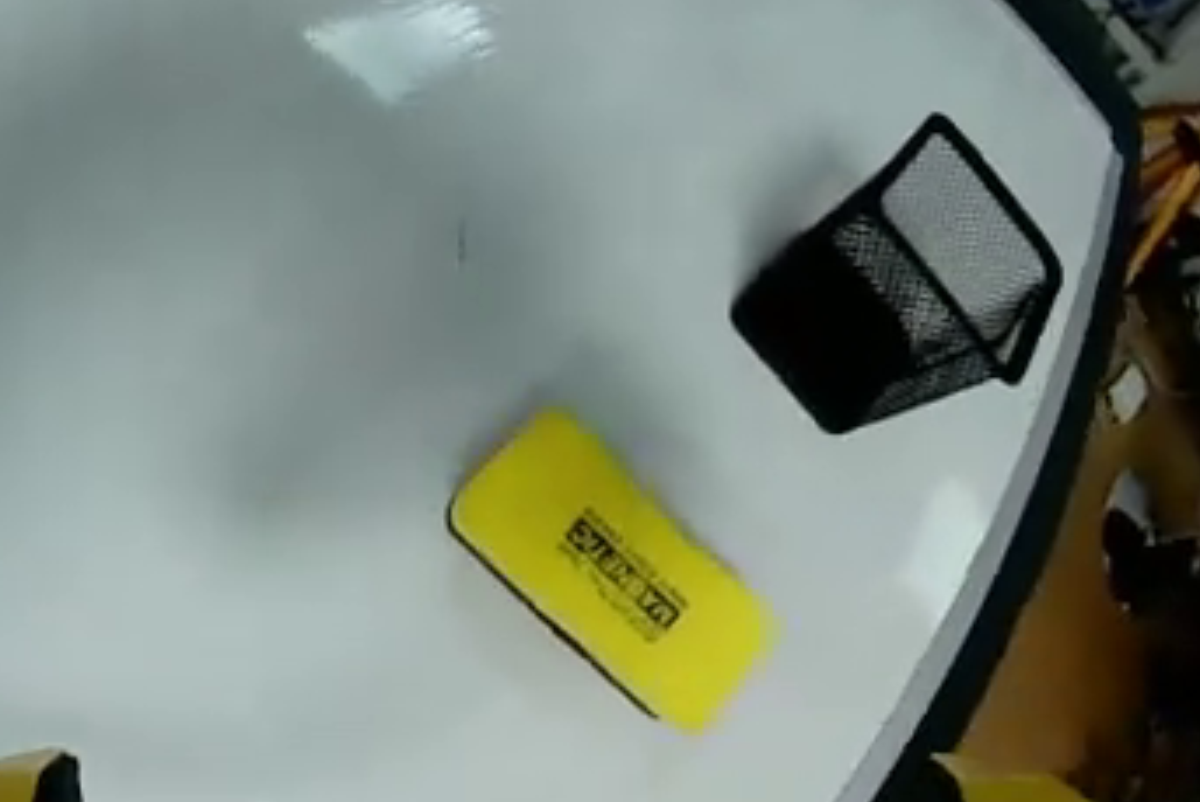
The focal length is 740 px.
**open gripper how much for the eraser? In centimeters, please.**
Around 5.1 centimetres.

**What is the depth value of the eraser? In centimeters, please.**
Around 22.4 centimetres.

**how far away is the holder from the camera in this shot
In centimeters, please.**
Around 20.4 centimetres.

